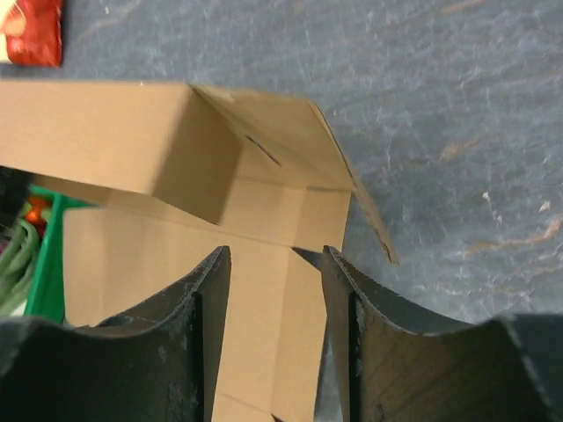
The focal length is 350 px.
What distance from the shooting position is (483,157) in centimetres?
33.8

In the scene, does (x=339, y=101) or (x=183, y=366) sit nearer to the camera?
(x=183, y=366)

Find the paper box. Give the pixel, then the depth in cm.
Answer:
(133, 133), 19.2 cm

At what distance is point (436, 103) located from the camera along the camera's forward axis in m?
0.365

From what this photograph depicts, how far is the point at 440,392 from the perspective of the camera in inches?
1.87

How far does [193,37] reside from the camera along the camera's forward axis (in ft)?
1.684

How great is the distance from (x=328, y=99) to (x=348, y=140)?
60 millimetres

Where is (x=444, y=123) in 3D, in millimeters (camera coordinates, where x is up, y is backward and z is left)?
(92, -357, -172)

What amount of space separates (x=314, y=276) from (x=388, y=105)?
0.692 feet

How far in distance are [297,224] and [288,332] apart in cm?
10.6

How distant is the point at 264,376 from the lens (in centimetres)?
35.5

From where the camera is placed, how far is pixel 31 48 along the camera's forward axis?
1.978 feet

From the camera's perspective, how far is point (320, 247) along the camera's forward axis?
0.324m

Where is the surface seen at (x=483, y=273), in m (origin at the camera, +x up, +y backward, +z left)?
(-0.058, -0.318, -0.189)

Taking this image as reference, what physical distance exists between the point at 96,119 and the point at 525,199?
360 millimetres

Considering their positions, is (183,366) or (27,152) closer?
(183,366)

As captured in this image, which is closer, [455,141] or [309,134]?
[309,134]

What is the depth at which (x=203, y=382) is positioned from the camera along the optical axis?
91 mm
